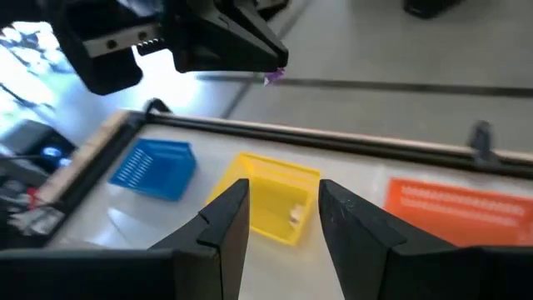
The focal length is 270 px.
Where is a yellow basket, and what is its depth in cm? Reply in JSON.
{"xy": [268, 198], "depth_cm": 44.9}
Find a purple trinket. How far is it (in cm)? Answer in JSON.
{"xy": [273, 77], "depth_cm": 18.1}
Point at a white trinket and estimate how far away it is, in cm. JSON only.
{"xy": [293, 214], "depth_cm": 40.7}
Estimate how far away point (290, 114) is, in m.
1.825
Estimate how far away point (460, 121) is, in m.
1.378
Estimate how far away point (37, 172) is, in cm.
183.5
